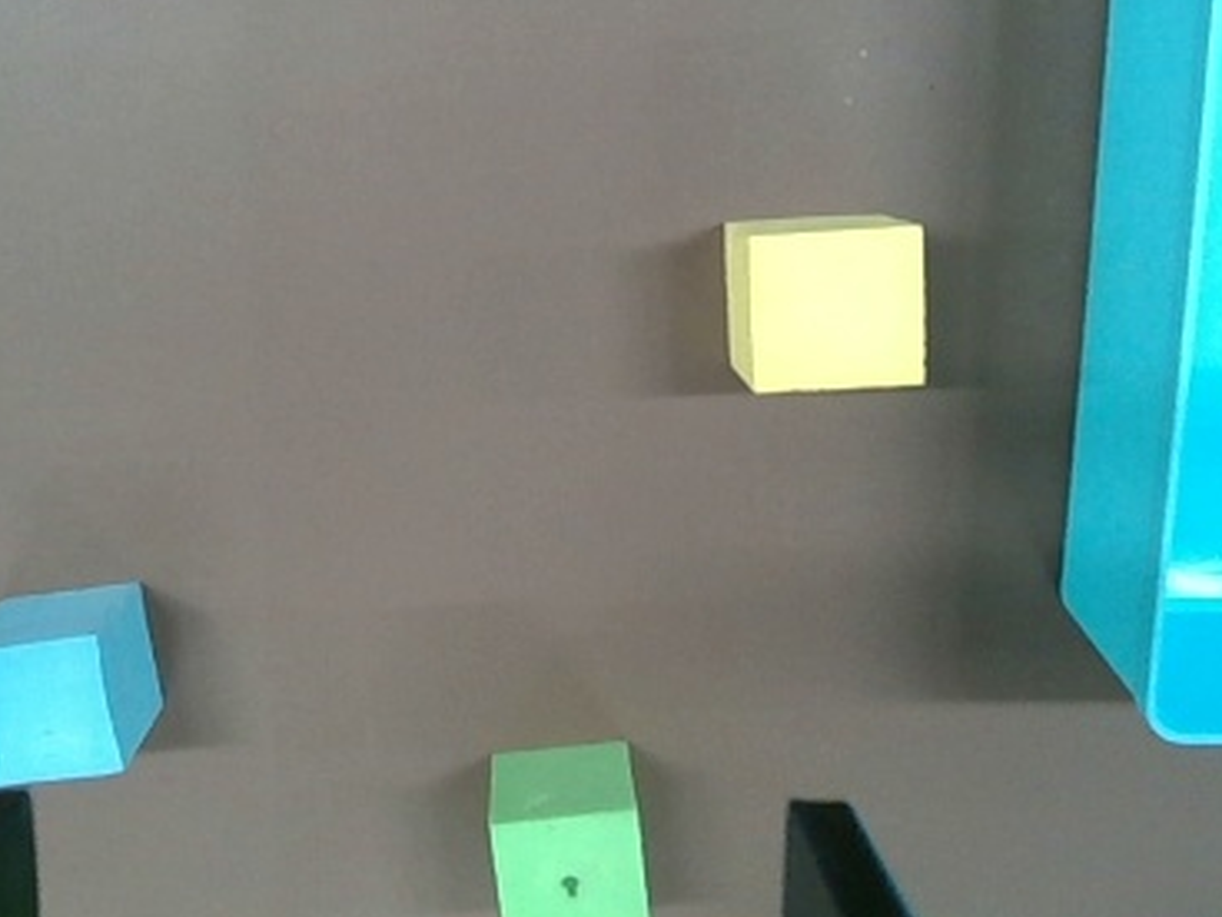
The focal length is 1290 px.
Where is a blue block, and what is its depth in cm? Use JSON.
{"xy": [58, 669], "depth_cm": 50.1}
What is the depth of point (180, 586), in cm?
55.7
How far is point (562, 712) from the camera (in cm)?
56.4
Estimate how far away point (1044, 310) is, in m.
0.527
